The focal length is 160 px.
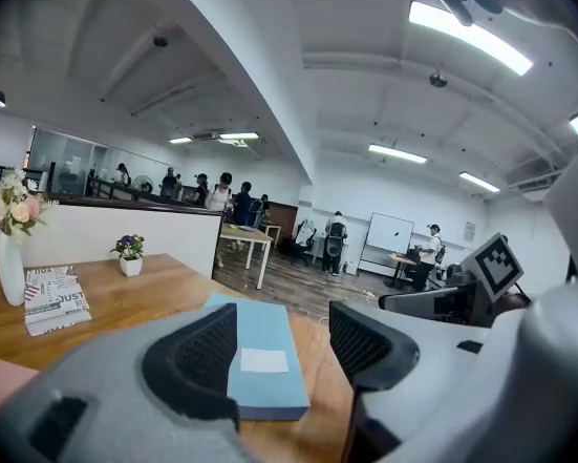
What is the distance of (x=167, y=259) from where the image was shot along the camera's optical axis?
26.09 inches

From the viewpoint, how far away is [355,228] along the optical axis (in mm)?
4191

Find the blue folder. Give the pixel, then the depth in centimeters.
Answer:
[260,363], 25.0 centimeters

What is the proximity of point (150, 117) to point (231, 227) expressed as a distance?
5211 mm

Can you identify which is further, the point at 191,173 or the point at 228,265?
the point at 191,173

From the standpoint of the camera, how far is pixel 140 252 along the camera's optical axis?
0.449 meters

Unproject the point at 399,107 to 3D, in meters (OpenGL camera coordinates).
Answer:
(1.996, 2.176, -2.053)

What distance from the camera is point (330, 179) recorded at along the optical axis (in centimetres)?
431.3

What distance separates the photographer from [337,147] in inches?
155.18

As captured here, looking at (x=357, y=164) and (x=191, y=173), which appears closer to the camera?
(x=357, y=164)

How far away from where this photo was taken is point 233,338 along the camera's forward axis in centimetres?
8.3

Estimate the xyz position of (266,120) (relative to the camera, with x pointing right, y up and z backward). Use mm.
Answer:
(-244, 1288, -1585)

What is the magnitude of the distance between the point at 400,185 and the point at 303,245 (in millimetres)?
3199

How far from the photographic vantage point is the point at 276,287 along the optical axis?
233.2cm

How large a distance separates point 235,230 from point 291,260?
7.068 feet

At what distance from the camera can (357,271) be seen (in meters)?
4.123

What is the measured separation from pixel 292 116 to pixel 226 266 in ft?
8.506

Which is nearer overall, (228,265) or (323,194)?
(228,265)
